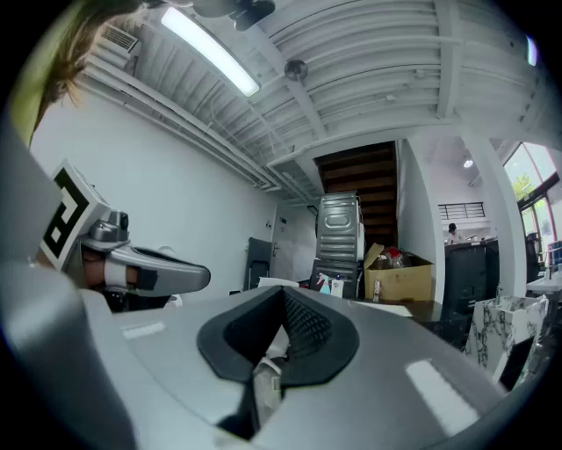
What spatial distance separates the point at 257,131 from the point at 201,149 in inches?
37.63

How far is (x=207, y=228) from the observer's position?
1.872 meters

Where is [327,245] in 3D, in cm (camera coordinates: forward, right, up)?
(147.6, 50.3, -27.1)

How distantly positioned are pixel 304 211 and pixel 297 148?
2.653 m

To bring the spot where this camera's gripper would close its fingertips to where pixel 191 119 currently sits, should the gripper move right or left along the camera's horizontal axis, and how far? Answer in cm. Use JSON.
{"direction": "left", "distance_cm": 115.7}

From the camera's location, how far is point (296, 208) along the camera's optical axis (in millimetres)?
4087

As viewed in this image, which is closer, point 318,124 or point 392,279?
point 392,279

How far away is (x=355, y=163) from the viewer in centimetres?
190.5

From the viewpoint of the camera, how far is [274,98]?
126.9 cm

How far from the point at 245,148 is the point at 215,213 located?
1.242 metres

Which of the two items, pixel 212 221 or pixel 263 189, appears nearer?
pixel 212 221

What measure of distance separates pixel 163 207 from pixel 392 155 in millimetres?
3251

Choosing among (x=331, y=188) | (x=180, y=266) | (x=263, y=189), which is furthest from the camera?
(x=263, y=189)

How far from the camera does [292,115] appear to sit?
1480 millimetres

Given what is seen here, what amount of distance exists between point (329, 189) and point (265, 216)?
58.40 inches

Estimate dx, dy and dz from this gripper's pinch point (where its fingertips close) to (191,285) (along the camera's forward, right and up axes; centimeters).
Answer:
(1.0, -9.0, -1.4)

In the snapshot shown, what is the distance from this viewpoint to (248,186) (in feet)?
8.528

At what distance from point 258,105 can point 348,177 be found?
5.820 ft

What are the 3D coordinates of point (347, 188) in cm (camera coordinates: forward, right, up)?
(215.9, 111.8, 59.0)

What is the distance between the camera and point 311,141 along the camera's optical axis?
1.678m

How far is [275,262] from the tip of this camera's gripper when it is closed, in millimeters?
3184

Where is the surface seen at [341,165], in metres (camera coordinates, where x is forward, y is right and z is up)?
(2.018, 0.963, 0.945)

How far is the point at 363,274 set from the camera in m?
1.250

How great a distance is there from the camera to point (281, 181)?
2793mm

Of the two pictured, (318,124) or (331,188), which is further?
(331,188)

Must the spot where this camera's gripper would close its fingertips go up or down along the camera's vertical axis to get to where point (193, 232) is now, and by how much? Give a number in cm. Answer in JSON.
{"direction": "down", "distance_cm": 9.4}

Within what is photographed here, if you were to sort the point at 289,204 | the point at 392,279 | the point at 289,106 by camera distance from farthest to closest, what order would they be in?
the point at 289,204
the point at 289,106
the point at 392,279
